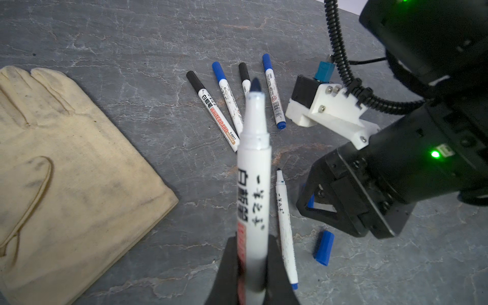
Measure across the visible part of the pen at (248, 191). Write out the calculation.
True span ~ 1.3 cm
Edges: (237, 191), (269, 191)
Span in the image = 269 - 237 = 32 px
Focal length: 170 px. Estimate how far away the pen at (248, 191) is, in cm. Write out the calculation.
Depth = focal length * true span / span in the image = 170 * 1.3 / 32 = 6.9 cm
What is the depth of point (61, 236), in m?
0.15
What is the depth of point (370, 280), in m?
0.21
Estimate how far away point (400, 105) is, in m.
0.13
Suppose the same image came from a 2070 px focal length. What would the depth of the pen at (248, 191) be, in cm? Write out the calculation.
Depth = focal length * true span / span in the image = 2070 * 1.3 / 32 = 84.1 cm
